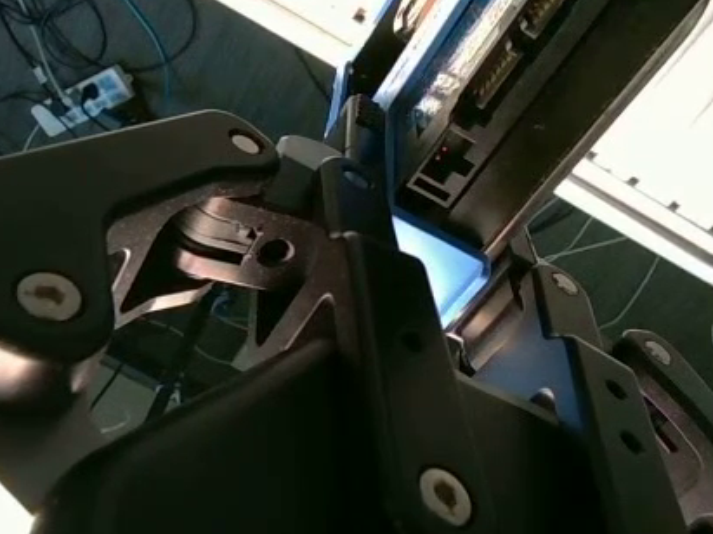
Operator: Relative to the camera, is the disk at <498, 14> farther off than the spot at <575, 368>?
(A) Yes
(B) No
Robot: A
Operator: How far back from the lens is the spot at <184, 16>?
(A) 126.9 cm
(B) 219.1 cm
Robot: A
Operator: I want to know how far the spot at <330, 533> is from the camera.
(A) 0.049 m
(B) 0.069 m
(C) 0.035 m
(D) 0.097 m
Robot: B
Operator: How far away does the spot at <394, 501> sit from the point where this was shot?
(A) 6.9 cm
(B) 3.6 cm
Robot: A
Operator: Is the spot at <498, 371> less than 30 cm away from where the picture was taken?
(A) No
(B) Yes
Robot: B
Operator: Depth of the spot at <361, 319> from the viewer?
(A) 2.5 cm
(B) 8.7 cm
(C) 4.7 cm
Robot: B
